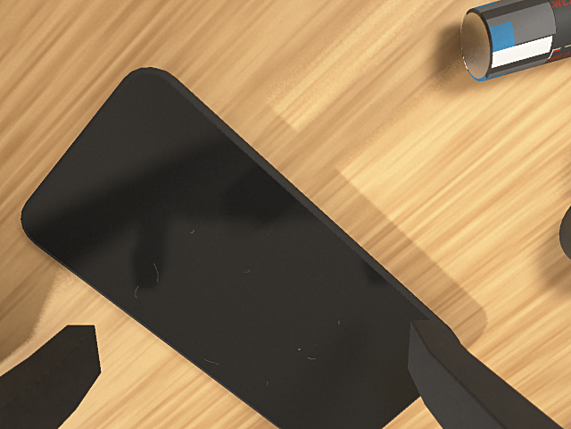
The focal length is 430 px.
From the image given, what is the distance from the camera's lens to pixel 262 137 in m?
0.15

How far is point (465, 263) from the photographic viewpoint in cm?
15.9

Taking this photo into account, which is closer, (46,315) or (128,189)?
(128,189)

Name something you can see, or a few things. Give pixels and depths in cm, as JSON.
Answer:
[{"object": "phone", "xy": [227, 261], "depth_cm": 14.9}]

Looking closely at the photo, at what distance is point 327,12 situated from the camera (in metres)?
0.14

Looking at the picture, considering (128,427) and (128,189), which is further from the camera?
(128,427)

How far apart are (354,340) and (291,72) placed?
0.10 metres

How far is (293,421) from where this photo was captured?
16.8 cm

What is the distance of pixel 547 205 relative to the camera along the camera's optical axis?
0.503 feet

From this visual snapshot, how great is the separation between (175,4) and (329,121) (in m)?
0.06

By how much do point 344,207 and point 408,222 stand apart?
23mm

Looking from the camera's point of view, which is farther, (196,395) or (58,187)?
(196,395)

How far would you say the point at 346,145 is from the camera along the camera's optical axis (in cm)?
14.7

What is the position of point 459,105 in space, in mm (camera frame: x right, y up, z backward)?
(57, 36, -144)

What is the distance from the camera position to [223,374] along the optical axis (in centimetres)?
16.1

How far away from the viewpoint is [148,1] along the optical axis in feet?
0.44

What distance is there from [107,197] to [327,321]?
0.284 ft

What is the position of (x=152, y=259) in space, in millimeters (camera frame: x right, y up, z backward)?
(-46, -15, -149)
